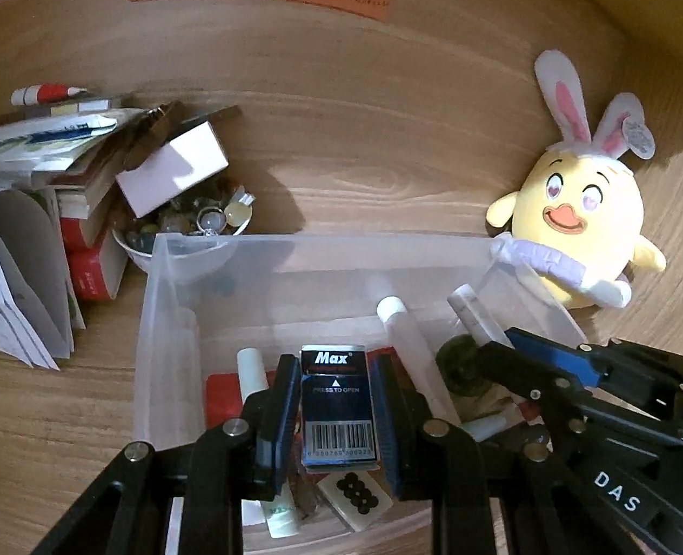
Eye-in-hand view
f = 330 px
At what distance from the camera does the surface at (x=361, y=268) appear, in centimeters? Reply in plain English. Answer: Looking through the camera, the surface at (x=361, y=268) is about 22.3 cm away.
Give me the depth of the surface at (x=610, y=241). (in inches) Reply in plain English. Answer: The estimated depth of the surface at (x=610, y=241) from the camera is 9.5 in.
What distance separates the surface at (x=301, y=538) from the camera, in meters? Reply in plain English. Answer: From the lens, the surface at (x=301, y=538) is about 0.129 m away.
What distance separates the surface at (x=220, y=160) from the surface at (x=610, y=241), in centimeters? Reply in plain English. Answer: The surface at (x=220, y=160) and the surface at (x=610, y=241) are 34.2 cm apart.
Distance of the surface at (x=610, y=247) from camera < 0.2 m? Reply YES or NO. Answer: NO
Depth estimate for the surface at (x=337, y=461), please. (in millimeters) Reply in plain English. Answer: In this image, the depth of the surface at (x=337, y=461) is roughly 100 mm.
